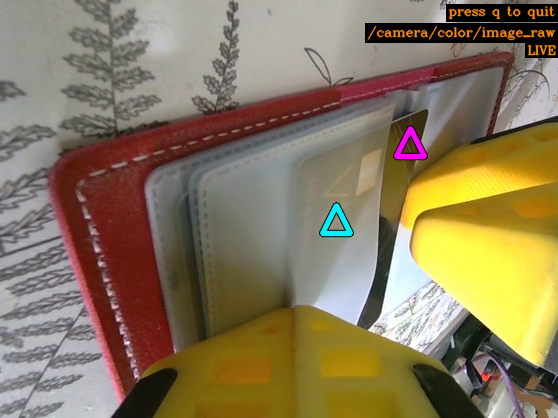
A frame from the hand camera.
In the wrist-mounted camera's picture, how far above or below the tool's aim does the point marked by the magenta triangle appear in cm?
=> 3.7 centimeters up
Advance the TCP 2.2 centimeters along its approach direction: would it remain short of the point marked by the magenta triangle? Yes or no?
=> Yes
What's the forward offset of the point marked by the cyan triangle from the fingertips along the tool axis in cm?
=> 1.2 centimeters
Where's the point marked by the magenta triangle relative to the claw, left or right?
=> Right
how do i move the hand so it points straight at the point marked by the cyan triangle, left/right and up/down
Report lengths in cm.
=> 1.1 centimeters right, 2.4 centimeters up
